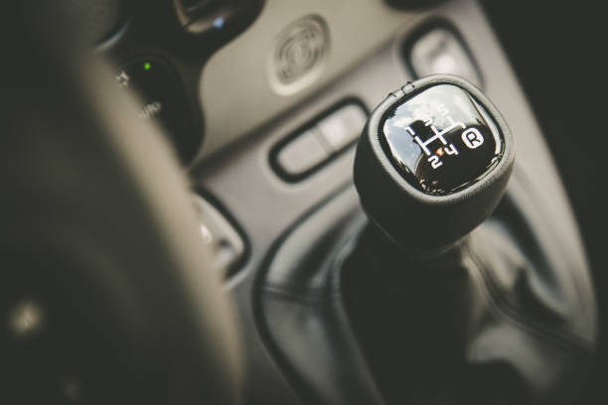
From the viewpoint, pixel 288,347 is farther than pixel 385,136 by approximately 0.098 metres.
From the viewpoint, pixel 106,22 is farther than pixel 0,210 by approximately 0.077 metres.
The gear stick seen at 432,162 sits 0.292 metres from the camera.
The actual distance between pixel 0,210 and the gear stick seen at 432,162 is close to 0.142 metres.
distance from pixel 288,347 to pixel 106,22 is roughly 0.171 metres
